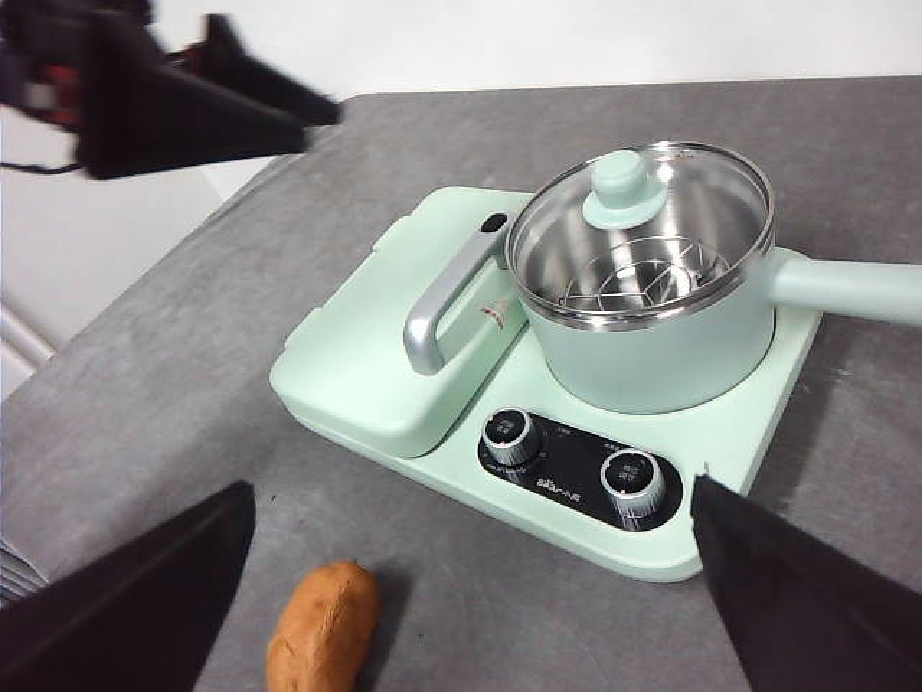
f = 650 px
**Which side should the gripper move toward to decrease its distance from the lid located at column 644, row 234?**
right

**Horizontally in the frame, is the hand to the right or left of the potato?**
right

**To get to the potato, what vertical direction in the photo does the lid need to move in?**
down

